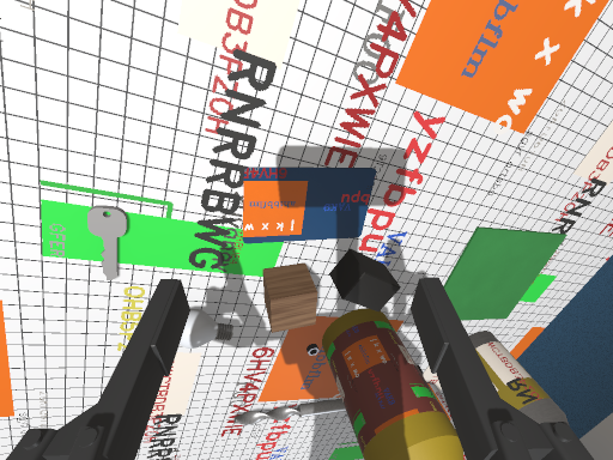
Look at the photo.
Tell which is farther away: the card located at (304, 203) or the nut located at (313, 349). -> The nut is deeper.
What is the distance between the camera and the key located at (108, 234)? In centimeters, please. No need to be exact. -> The key located at (108, 234) sits about 19 centimeters away.
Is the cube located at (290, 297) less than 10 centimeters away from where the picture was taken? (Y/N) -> N
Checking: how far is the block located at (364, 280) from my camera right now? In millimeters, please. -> The camera is 231 millimeters from the block located at (364, 280).
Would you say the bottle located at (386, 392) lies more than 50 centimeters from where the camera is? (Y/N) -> N
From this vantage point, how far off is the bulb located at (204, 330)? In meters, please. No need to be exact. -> Estimated at 0.23 meters.
